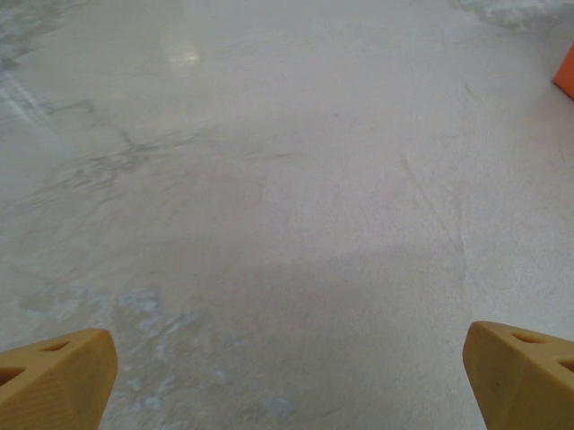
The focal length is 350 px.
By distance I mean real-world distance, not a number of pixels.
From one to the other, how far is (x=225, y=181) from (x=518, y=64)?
0.690 feet

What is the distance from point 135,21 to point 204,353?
287mm

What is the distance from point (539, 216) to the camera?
17.6cm

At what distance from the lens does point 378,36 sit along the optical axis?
0.261 meters

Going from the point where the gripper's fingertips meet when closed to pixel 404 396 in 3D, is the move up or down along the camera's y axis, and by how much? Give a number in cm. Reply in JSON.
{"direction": "down", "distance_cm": 4.1}

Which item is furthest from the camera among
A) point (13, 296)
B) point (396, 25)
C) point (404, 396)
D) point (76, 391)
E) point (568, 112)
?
point (396, 25)

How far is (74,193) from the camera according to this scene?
21.0cm

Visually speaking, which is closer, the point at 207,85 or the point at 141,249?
the point at 141,249

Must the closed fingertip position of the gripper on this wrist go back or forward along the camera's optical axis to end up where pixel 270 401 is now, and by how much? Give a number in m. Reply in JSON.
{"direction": "forward", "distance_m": 0.051}

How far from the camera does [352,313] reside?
160 mm

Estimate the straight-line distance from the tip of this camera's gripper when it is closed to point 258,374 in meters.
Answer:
0.068

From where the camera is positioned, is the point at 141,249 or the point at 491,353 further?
the point at 141,249

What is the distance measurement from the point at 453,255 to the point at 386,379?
0.068 meters

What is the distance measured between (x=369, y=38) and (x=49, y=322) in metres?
0.272

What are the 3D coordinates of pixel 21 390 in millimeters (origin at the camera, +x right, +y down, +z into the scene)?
(-48, 33, 64)

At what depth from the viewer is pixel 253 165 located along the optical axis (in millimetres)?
209

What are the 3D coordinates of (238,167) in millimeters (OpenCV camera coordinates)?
(-27, -27, 209)

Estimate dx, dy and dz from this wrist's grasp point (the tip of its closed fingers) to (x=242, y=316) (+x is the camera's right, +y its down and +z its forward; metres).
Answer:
(-0.020, 0.015, 0.070)

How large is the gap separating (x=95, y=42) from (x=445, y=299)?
12.72 inches

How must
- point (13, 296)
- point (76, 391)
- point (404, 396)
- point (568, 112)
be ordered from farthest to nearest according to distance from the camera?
point (568, 112), point (13, 296), point (404, 396), point (76, 391)

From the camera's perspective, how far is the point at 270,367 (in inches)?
5.97

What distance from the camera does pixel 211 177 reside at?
0.207 metres

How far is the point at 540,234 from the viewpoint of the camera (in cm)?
17.2

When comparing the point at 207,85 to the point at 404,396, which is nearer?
the point at 404,396

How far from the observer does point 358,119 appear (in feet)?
0.722

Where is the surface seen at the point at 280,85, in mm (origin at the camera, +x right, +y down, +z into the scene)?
(-2, -88, 242)

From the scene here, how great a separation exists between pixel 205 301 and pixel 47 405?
100 millimetres
